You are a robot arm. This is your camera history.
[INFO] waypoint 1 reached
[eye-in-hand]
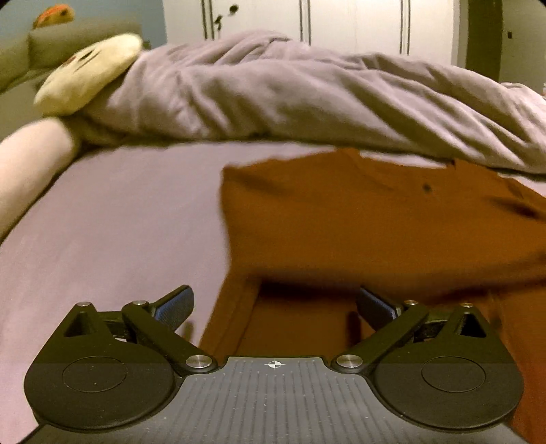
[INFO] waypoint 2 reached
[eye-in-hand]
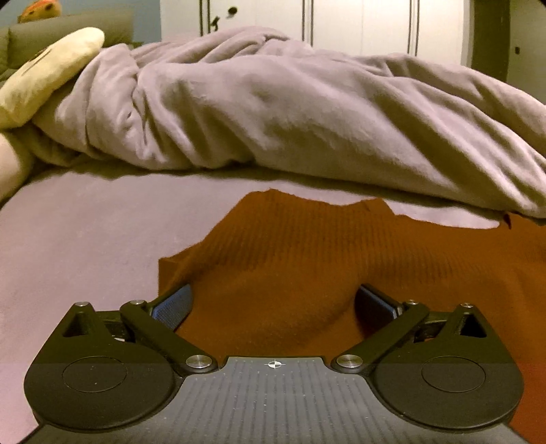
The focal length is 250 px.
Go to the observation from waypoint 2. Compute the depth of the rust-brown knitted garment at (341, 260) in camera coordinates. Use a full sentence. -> The z-distance from the camera to the rust-brown knitted garment at (341, 260) is 5.9 in.
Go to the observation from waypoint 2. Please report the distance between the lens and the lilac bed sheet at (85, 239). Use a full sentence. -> The lilac bed sheet at (85, 239) is at a depth of 7.3 in.
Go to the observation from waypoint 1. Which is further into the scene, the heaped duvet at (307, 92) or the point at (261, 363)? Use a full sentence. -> Of the heaped duvet at (307, 92) and the point at (261, 363), the one sitting further away is the heaped duvet at (307, 92).
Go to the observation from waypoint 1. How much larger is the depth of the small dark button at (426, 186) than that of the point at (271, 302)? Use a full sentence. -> From the camera, the small dark button at (426, 186) is more distant than the point at (271, 302) by 4.2 in.
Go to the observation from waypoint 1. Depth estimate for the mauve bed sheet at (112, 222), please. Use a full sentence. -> The mauve bed sheet at (112, 222) is at a depth of 9.9 in.
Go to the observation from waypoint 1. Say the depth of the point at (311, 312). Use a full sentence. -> Looking through the camera, the point at (311, 312) is about 6.0 in away.
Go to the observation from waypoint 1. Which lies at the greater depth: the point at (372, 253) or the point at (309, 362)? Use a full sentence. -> Looking at the point at (372, 253) and the point at (309, 362), the one further back is the point at (372, 253).
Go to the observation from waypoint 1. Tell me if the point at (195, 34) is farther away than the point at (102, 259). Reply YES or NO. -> YES
